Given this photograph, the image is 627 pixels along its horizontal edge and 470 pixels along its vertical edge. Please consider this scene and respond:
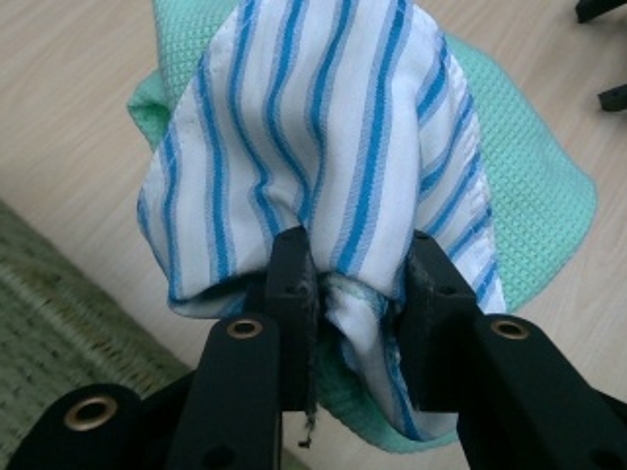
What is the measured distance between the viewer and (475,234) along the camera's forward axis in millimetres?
97

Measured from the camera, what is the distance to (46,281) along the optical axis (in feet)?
0.60

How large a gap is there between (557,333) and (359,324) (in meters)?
0.26

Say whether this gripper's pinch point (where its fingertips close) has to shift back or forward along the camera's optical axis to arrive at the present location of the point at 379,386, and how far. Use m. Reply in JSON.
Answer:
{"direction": "back", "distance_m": 0.024}

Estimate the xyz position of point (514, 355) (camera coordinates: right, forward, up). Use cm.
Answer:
(3.0, 6.3, -1.8)

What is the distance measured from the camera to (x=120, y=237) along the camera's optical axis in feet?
0.93

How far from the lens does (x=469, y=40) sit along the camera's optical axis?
365mm

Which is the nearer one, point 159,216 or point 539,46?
point 159,216

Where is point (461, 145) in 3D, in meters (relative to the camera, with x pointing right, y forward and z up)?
(0.033, 0.095, 0.020)

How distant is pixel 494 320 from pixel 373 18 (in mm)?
65

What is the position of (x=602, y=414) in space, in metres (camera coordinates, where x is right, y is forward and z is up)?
(0.036, 0.052, -0.022)

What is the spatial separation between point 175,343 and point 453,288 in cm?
22.6

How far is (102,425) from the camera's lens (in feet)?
0.18

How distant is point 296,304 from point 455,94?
0.06 meters

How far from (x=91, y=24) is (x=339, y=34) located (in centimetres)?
33.8

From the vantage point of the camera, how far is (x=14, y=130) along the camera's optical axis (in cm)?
30.4

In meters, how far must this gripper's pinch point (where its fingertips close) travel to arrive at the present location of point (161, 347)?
0.18

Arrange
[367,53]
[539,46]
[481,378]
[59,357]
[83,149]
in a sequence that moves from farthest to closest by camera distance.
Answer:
[539,46]
[83,149]
[59,357]
[367,53]
[481,378]

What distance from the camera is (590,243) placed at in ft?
1.01

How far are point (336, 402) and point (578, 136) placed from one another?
0.34m

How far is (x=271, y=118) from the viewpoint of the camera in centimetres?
9.2

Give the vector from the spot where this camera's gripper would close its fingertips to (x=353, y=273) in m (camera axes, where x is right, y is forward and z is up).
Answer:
(-0.002, -0.029, -0.001)

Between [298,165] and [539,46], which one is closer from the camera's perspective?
[298,165]

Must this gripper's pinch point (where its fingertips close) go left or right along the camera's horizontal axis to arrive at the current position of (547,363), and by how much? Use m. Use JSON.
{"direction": "right", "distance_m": 0.024}

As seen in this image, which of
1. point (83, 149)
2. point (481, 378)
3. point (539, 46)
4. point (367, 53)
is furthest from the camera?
point (539, 46)

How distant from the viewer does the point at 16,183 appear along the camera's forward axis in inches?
11.45

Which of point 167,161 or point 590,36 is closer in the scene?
point 167,161
